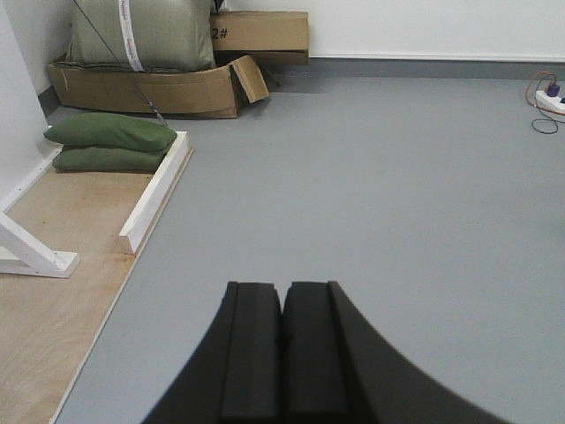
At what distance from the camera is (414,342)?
45.10 inches

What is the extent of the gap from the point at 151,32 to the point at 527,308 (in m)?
1.758

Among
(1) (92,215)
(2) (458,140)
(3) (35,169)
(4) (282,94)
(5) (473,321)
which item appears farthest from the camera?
(4) (282,94)

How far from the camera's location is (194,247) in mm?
1441

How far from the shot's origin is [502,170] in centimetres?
177.2

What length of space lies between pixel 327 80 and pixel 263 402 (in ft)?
8.355

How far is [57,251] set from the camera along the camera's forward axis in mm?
1355

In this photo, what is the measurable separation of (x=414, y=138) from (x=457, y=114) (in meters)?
0.343

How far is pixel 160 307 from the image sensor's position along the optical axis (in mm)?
1245

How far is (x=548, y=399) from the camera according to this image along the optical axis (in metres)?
1.019

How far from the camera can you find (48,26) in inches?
84.32

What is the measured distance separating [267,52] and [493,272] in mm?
1471

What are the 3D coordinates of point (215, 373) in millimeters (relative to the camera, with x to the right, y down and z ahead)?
(-15, 39, 98)

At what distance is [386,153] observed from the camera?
6.196 ft

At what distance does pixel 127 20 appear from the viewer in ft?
6.261

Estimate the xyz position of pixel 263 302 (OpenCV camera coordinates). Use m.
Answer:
(-0.005, 0.030, 0.127)

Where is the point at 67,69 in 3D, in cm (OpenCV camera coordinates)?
(-99.5, -59.7, 204.9)

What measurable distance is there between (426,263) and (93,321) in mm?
986

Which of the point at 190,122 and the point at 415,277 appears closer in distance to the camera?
the point at 415,277

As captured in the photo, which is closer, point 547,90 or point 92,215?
point 92,215

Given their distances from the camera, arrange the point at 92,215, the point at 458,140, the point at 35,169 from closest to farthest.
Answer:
the point at 92,215, the point at 35,169, the point at 458,140

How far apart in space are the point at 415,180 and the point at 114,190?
1164 mm

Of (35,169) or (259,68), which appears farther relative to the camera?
(259,68)
